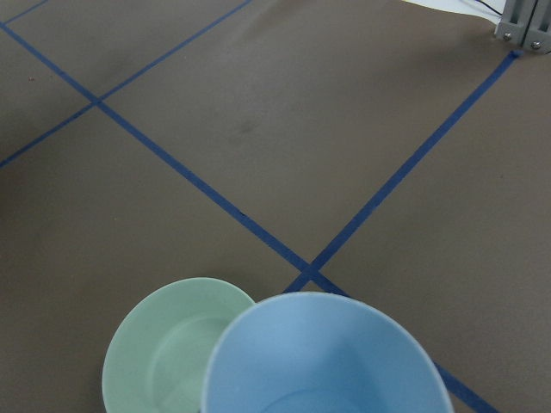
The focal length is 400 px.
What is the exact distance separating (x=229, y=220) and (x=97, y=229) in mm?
144

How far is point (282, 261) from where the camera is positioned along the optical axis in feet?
1.16

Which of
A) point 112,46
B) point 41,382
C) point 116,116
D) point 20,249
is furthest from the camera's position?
point 112,46

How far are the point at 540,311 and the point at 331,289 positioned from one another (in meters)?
0.15

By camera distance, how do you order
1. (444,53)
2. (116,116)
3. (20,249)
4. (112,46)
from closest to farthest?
(20,249)
(444,53)
(116,116)
(112,46)

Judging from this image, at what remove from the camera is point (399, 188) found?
377 millimetres

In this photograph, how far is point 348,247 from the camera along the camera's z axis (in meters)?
0.35

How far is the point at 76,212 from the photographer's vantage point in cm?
43.7

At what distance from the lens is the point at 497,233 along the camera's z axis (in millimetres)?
331

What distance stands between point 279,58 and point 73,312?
15.56 inches

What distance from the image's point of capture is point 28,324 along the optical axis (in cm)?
36.3

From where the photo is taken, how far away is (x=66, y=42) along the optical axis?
683 millimetres

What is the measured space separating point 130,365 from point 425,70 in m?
0.43

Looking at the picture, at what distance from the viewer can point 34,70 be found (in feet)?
2.12

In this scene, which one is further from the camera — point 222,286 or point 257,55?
point 257,55

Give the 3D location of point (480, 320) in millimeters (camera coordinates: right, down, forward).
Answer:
(152, 86, 293)

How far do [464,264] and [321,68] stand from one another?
306mm

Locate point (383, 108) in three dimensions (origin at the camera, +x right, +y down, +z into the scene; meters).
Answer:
(0.120, -0.108, 0.444)

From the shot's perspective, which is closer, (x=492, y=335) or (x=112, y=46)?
(x=492, y=335)

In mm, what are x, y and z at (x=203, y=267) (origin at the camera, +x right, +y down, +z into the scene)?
(-66, 57, 365)

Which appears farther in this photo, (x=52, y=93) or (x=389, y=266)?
(x=52, y=93)

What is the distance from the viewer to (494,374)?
0.27 meters

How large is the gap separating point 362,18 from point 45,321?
533 mm
